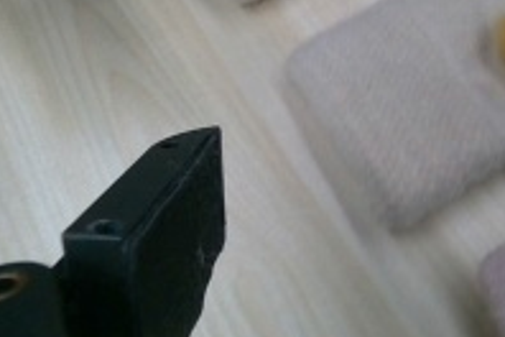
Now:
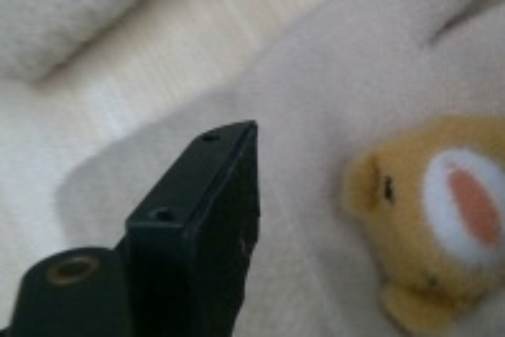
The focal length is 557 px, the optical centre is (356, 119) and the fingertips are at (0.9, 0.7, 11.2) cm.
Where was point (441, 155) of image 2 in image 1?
out of view
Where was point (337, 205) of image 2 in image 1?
[485, 56]
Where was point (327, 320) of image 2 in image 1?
[491, 120]
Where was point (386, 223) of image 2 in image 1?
out of view
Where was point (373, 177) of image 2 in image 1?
out of view
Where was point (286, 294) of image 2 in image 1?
[461, 107]
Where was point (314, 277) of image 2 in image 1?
[477, 97]
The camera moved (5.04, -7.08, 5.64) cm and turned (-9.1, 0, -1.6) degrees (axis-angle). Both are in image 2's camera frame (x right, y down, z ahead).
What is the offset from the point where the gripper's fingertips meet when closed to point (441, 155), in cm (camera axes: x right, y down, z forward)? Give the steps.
In image 1: out of view, so can't triangulate
Depth ≈ 11.7 cm
Right of the camera = (x - centre x) * depth / focal length = (441 - 356) * 11.7 / 557 = 1.8 cm
Down from the camera = (y - centre y) * depth / focal length = (155 - 119) * 11.7 / 557 = 0.8 cm
From the fingertips = (right, down, depth) - fingertips = (1.8, 0.8, 11.7) - (0.9, 0.7, 11.2) = (0.9, 0.1, 0.5) cm
Would the fingertips close on that exact spot? yes
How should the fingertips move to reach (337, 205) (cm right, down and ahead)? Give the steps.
In image 1: (485, 56)
Lens distortion: small
Without the rotation = (485, 56) rotated by (9.1, 0, 1.6) degrees = (492, -32)
Shift in y = -32 - 205 = -237 px
Pixels from centre = -32 - 119 = -151 px
Depth = (focal length * move down - pixels from centre * move ahead) / shift = (557 * (-7.08) - (-151) * 5.64) / (-237) = (-3943.56 - (-851.64)) / (-237) = -3091.92 / (-237) = 13.0 cm
Right of the camera = (x - centre x) * depth / focal length = (337 - 356) * 13.0 / 557 = -0.4 cm
Down from the camera = (y - centre y) * depth / focal length = (205 - 119) * 13.0 / 557 = 2.0 cm
From the fingertips = (right, down, depth) - fingertips = (-0.4, 2.0, 13.0) - (0.9, 0.7, 11.2) = (-1.3, 1.3, 1.8) cm
Would the fingertips close on that exact spot? no
